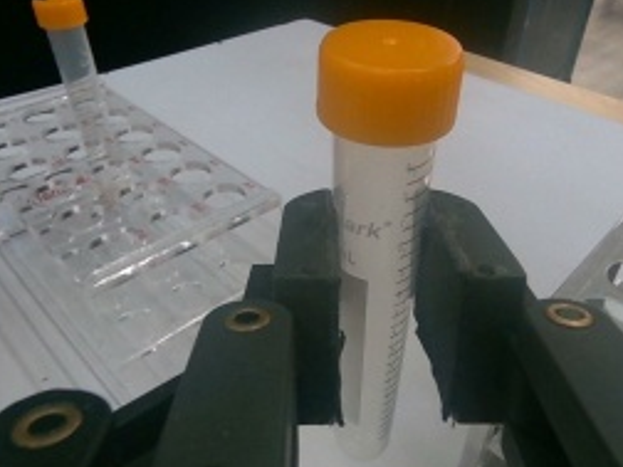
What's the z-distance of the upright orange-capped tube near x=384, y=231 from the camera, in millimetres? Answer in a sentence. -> Looking through the camera, the upright orange-capped tube near x=384, y=231 is about 83mm away.
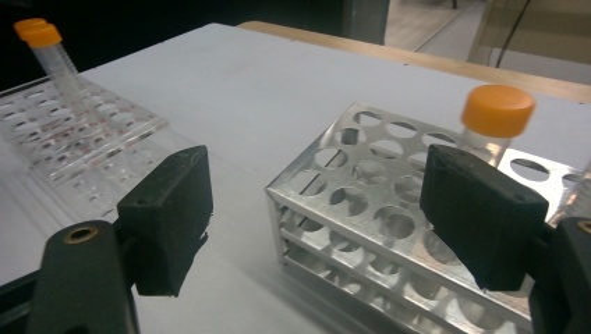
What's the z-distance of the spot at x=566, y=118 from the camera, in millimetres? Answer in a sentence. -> Looking through the camera, the spot at x=566, y=118 is about 311mm away.
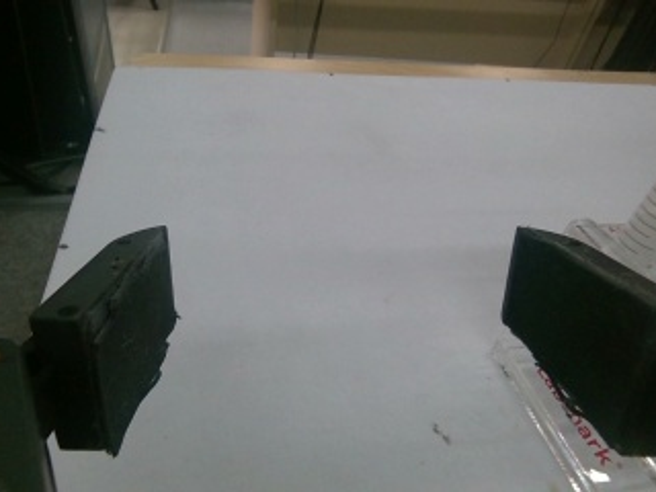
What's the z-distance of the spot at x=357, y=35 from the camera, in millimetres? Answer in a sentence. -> Looking through the camera, the spot at x=357, y=35 is about 1549mm away.
